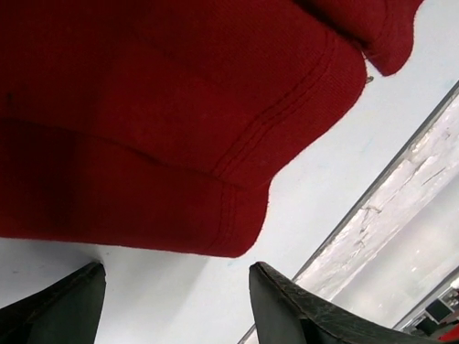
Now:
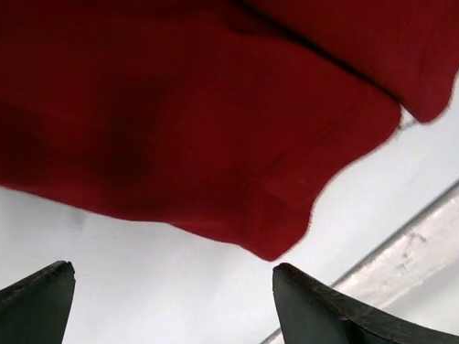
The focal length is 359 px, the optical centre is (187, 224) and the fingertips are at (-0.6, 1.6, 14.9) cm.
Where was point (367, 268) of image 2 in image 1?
[327, 250]
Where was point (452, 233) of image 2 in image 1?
[401, 200]
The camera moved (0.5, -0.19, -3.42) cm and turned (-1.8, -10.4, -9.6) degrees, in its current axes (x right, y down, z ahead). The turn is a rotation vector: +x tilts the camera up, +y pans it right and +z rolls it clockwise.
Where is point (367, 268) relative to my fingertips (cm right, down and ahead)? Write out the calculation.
In image 1: (327, 250)
Lens distortion: small
With the camera's turn undone = (327, 250) rotated by (1.8, 10.4, 9.6) degrees = (402, 271)
Shift in x = 402 - 367 = 35 px
Pixels from centre = 402 - 187 = 215 px
Depth = (focal length * move right - pixels from centre * move ahead) / shift = (359 * 0.5 - 215 * (-3.42)) / 35 = (179.5 - (-735.3)) / 35 = 914.8 / 35 = 26.1 cm
Right of the camera = (x - centre x) * depth / focal length = (367 - 187) * 26.1 / 359 = 13.1 cm
Down from the camera = (y - centre y) * depth / focal length = (268 - 224) * 26.1 / 359 = 3.2 cm
Offset = (right, down, depth) - fingertips = (13.1, 3.2, 26.1) - (-0.6, 1.6, 14.9) = (13.7, 1.6, 11.2) cm
Between the fingers? no
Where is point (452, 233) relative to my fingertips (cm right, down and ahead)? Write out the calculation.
In image 1: (401, 200)
Lens distortion: small
With the camera's turn undone = (401, 200) rotated by (1.8, 10.4, 9.6) degrees = (504, 232)
Shift in x = 504 - 452 = 52 px
Pixels from centre = 504 - 187 = 317 px
Depth = (focal length * move right - pixels from centre * move ahead) / shift = (359 * 0.5 - 317 * (-3.42)) / 52 = (179.5 - (-1084.14)) / 52 = 1263.64 / 52 = 24.3 cm
Right of the camera ~ 18.2 cm
Down from the camera ~ 0.6 cm
Offset = (right, down, depth) - fingertips = (18.2, 0.6, 24.3) - (-0.6, 1.6, 14.9) = (18.8, -1.0, 9.4) cm
Between the fingers? no
